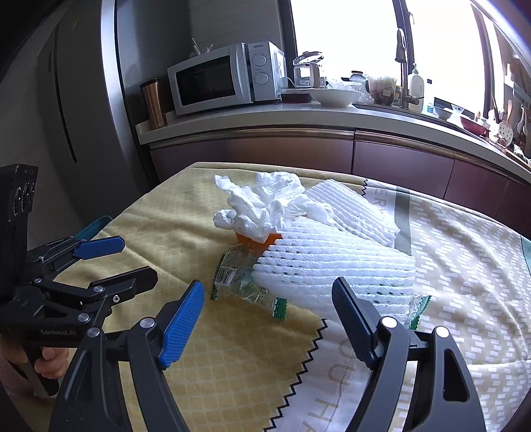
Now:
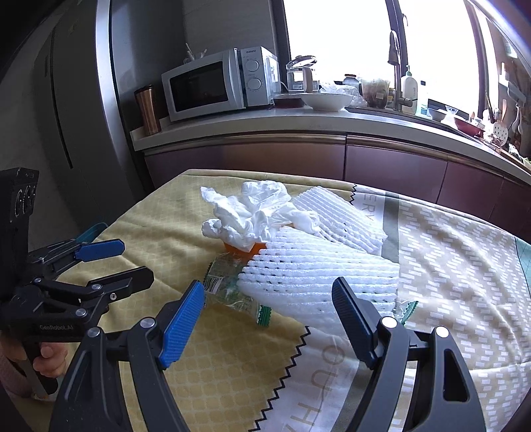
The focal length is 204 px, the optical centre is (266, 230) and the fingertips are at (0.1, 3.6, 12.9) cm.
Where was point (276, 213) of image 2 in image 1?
[291, 203]
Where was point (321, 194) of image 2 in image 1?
[334, 187]
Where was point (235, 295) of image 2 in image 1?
[250, 287]
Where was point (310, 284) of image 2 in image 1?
[329, 276]
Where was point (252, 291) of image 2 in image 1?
[268, 282]
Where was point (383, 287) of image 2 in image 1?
[400, 280]
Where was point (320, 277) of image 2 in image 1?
[339, 270]
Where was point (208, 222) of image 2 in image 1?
[220, 212]
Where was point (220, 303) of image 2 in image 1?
[235, 295]
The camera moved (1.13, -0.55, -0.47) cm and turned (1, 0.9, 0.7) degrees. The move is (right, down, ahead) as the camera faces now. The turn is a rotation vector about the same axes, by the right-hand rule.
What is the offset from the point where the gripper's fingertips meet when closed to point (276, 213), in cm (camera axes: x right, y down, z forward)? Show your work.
Same point in image 1: (291, 203)
Lens distortion: too large to triangulate
Depth by eye ≈ 18.3 cm
Right of the camera = (x − centre x) × depth ÷ focal length = (276 − 266) × 18.3 ÷ 204 = 0.9 cm
Down from the camera = (y − centre y) × depth ÷ focal length = (213 − 230) × 18.3 ÷ 204 = -1.5 cm
From the fingertips = (right, down, depth) − fingertips = (0.9, -1.5, 18.3) − (0.1, 3.6, 12.9) = (0.8, -5.1, 5.4) cm
Would the fingertips close on that exact spot? no
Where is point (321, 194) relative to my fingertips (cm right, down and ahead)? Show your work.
Same point in image 1: (334, 187)
Lens distortion: small
Without the rotation = (334, 187) rotated by (-1, -0.9, -0.7) degrees = (330, 190)
Disparity in x = 330 − 321 = 9 px, too small to triangulate
Depth by eye ≈ 25.2 cm
Right of the camera ≈ 7.0 cm
Down from the camera ≈ -4.6 cm
From the fingertips = (right, down, depth) − fingertips = (7.0, -4.6, 25.2) − (0.1, 3.6, 12.9) = (6.9, -8.2, 12.3) cm
Would the fingertips close on that exact spot? no
